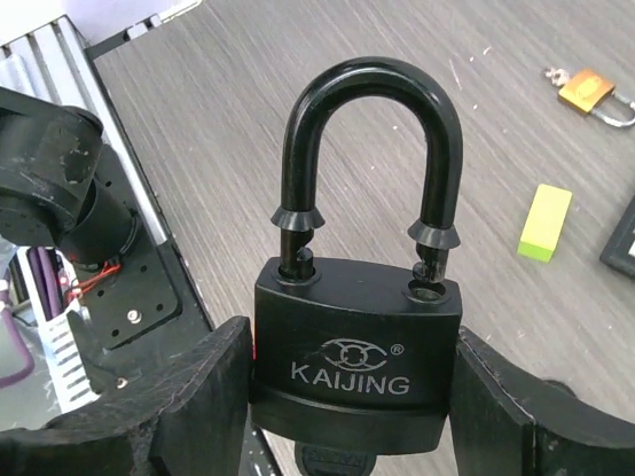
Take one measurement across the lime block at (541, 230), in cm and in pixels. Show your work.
Actual size ≈ 5.6 cm
Opposite edges: (533, 259), (555, 187)
Size in the image = sqrt((555 - 533)^2 + (259 - 187)^2) = 75 px
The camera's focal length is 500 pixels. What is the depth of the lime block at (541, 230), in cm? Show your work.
Distance = focal length * actual size / size in the image = 500 * 5.6 / 75 = 37.3 cm
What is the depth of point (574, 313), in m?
0.356
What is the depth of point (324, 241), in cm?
40.6
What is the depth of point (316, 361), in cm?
12.8
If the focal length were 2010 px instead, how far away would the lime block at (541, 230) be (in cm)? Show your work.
Distance = focal length * actual size / size in the image = 2010 * 5.6 / 75 = 150.1 cm
